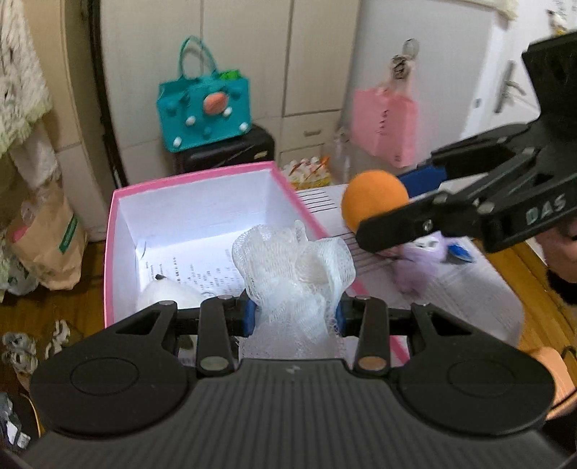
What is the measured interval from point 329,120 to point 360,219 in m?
1.26

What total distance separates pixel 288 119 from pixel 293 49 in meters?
0.33

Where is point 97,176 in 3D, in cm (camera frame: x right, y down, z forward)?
(-85.8, -20.4, 95.8)

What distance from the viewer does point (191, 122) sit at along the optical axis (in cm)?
74.8

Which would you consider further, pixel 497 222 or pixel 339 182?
pixel 339 182

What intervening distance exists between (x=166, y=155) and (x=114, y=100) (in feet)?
1.05

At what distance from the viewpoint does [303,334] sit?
110mm

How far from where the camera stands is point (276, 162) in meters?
1.30

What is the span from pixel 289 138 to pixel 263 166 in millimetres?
963

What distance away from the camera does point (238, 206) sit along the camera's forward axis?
356mm

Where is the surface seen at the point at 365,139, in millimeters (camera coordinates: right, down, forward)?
(316, -354, 1081)

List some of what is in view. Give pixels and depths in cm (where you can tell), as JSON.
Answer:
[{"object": "sponge", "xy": [373, 202], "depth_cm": 13.5}, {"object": "white mesh bath puff", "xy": [293, 267]}, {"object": "open pink box", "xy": [119, 216], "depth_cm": 26.8}, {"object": "pink paper bag", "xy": [384, 126], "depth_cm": 97.5}, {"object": "striped table", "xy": [479, 288], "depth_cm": 34.9}, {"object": "purple plush", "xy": [422, 259], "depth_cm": 33.8}]

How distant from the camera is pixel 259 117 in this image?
1078 millimetres

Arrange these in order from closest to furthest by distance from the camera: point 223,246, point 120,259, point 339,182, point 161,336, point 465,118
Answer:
point 161,336, point 120,259, point 223,246, point 465,118, point 339,182

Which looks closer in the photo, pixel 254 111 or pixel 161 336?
pixel 161 336

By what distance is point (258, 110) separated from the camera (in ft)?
3.45

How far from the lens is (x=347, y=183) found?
1374mm

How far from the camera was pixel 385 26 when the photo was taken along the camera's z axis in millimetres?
866
